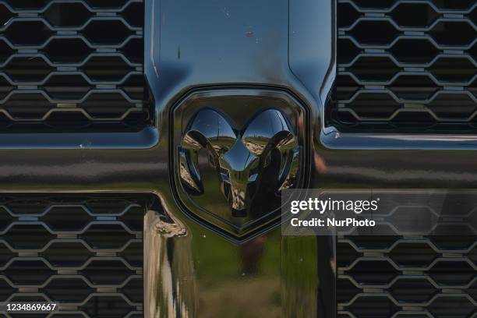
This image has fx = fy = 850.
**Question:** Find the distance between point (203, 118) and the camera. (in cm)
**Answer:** 100.1 centimetres, roughly.

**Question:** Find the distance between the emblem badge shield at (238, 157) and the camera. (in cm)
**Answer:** 97.8 centimetres, roughly.

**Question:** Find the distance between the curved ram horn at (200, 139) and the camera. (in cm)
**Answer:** 99.6 centimetres, roughly.

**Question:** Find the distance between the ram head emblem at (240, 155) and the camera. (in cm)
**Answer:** 97.8 centimetres, roughly.

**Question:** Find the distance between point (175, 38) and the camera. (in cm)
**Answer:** 101.0 centimetres, roughly.

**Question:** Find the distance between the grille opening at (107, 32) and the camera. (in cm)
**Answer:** 106.2 centimetres, roughly.

